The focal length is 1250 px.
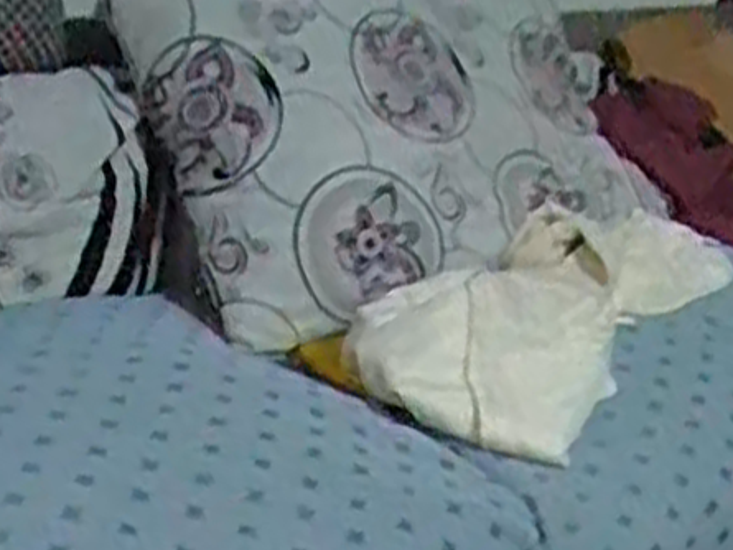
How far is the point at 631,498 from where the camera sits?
1244mm

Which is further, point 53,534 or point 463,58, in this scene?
point 463,58

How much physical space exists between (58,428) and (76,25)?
85.9cm

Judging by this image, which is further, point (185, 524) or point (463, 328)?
point (463, 328)

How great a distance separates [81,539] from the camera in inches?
38.41

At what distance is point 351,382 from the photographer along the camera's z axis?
4.318 ft

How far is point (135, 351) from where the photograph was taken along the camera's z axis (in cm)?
123.6

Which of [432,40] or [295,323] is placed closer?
[295,323]

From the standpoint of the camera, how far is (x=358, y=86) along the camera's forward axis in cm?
154.4

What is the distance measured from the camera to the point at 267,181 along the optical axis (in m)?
1.447

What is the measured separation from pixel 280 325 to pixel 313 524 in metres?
0.413

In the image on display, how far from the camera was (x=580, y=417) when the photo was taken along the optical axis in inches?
51.88

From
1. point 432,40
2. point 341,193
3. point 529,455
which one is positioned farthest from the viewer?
point 432,40

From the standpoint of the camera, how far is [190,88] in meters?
1.503

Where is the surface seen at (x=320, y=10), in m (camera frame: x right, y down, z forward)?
(-0.057, -0.330, 1.575)

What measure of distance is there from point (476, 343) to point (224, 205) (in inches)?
13.30

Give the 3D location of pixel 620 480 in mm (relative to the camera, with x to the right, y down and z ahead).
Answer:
(259, 210, 1273)

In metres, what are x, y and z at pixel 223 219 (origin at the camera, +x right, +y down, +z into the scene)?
(-0.163, -0.063, 1.429)

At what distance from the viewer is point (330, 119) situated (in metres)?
1.496

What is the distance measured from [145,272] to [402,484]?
0.521 metres

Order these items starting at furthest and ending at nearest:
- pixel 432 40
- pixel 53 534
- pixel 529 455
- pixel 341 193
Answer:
pixel 432 40, pixel 341 193, pixel 529 455, pixel 53 534

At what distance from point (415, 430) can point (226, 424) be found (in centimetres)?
22.4

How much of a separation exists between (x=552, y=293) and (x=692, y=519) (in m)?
0.316
